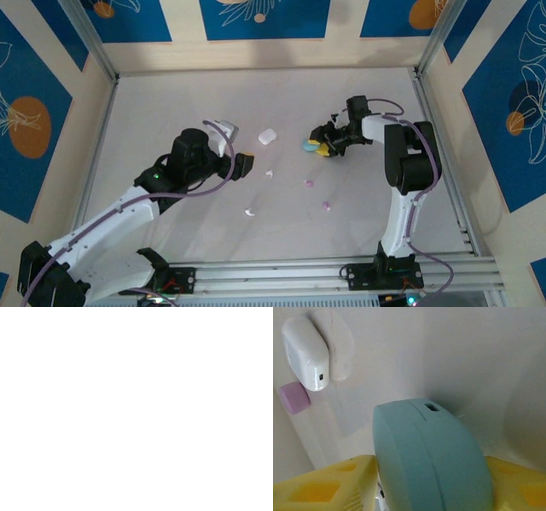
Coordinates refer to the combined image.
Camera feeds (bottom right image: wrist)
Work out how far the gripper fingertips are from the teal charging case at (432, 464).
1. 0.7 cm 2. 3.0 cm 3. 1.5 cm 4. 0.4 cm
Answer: 2
